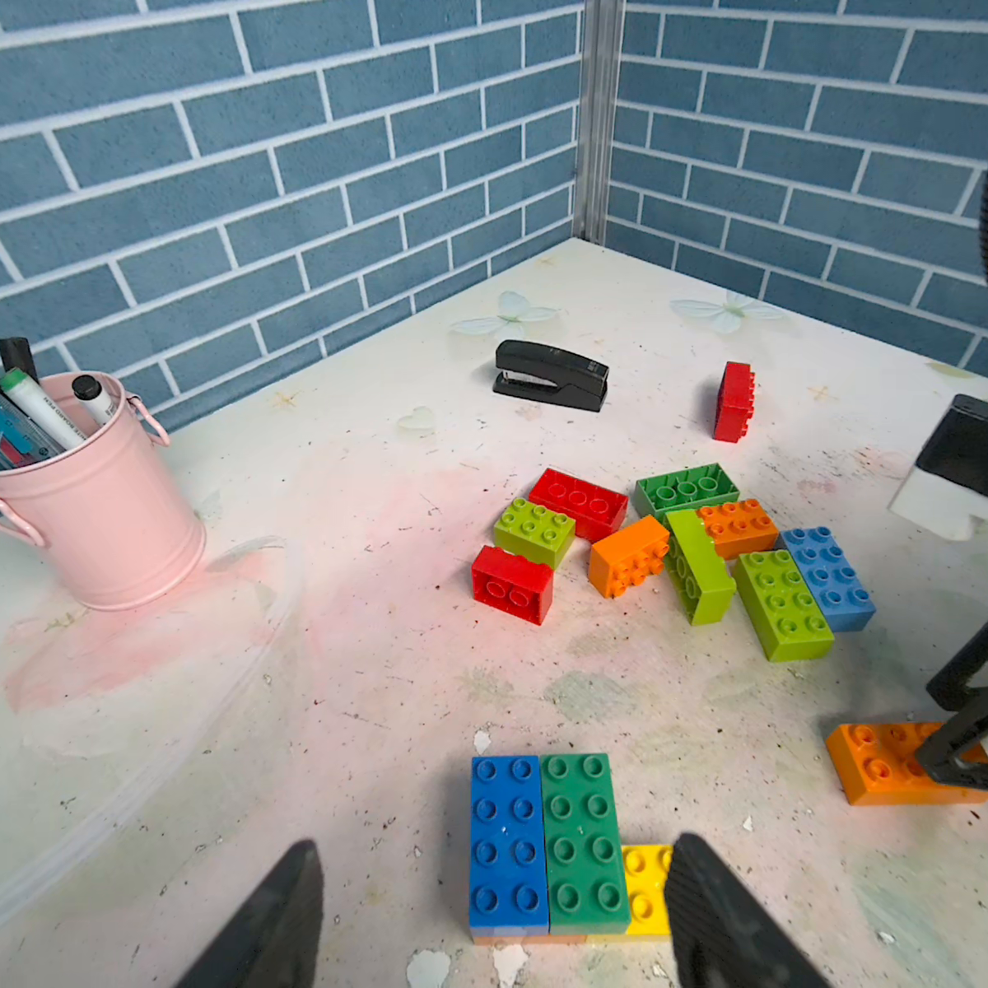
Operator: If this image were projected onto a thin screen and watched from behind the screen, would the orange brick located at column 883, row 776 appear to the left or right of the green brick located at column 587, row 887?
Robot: Left.
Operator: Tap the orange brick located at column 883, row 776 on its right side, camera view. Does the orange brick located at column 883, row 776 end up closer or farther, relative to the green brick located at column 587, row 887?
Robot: Closer.
